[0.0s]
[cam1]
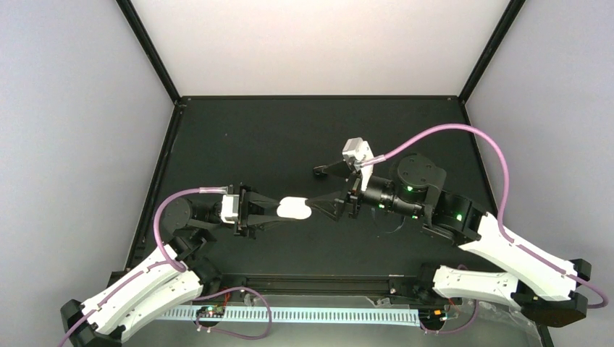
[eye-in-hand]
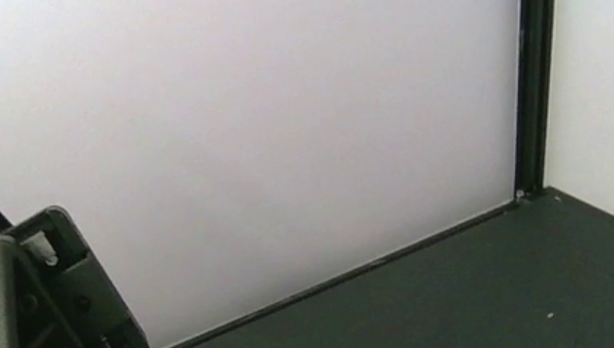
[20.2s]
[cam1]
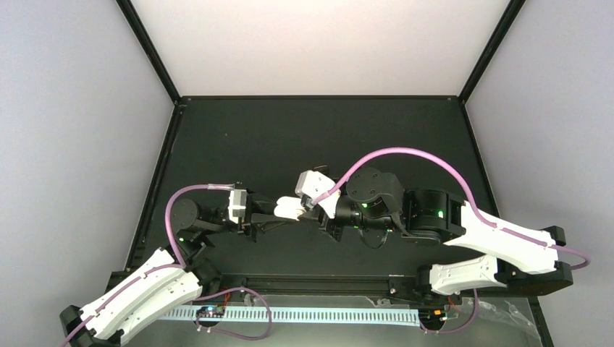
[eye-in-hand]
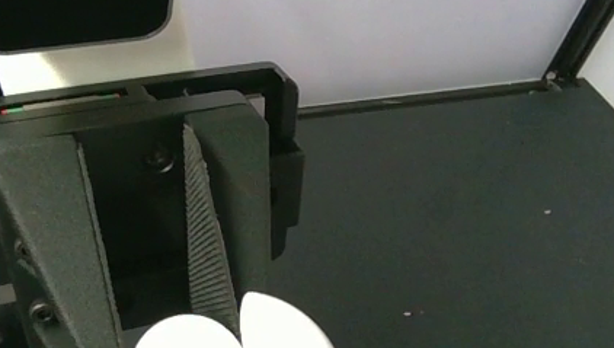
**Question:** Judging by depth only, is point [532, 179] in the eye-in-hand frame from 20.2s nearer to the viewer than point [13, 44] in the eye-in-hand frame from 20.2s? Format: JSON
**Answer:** {"value": false}

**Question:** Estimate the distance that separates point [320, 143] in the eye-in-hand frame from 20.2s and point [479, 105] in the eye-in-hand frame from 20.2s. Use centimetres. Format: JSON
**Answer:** {"value_cm": 22.8}

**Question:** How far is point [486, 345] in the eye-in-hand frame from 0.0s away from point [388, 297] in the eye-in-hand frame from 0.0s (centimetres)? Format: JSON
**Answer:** {"value_cm": 13.5}

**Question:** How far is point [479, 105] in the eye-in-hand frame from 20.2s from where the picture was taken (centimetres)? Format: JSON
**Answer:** {"value_cm": 83.7}

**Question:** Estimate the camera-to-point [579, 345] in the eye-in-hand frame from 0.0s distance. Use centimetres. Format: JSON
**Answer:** {"value_cm": 66.6}

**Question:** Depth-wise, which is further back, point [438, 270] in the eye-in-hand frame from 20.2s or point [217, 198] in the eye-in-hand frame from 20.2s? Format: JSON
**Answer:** {"value": "point [438, 270] in the eye-in-hand frame from 20.2s"}

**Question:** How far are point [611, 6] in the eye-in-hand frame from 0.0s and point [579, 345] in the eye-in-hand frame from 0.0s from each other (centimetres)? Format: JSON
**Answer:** {"value_cm": 39.6}

